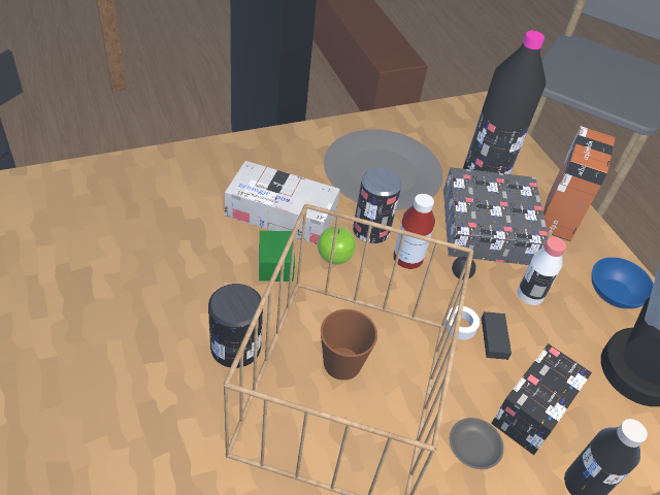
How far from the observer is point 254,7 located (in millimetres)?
2003

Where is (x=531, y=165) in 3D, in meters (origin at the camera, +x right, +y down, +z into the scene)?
(0.404, -0.164, 1.359)

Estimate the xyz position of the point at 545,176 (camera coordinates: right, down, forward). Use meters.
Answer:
(0.424, -0.139, 1.339)

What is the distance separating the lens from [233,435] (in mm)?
904

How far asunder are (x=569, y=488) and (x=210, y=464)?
0.48 m

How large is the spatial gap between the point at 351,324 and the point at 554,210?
45.4cm

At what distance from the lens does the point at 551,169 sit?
53.40 inches

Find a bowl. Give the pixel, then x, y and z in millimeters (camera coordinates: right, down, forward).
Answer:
[621, 283], at (500, 61, 1164)

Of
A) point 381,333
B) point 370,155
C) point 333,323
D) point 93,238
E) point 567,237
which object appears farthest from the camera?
point 370,155

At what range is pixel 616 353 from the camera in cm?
102.4

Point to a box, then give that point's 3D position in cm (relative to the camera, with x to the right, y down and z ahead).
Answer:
(279, 200), at (-8.4, -7.9, 113.6)

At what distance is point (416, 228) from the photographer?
1.07 m

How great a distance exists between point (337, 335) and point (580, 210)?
49.4cm

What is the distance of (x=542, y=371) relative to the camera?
3.091 feet

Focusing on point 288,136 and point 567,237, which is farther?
point 288,136

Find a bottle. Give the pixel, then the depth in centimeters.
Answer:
(541, 271), 105.8 centimeters

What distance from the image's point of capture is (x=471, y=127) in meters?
1.42

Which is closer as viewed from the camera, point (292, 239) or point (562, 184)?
point (292, 239)

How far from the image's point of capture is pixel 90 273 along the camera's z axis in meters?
1.07

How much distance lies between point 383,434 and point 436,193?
0.62 m
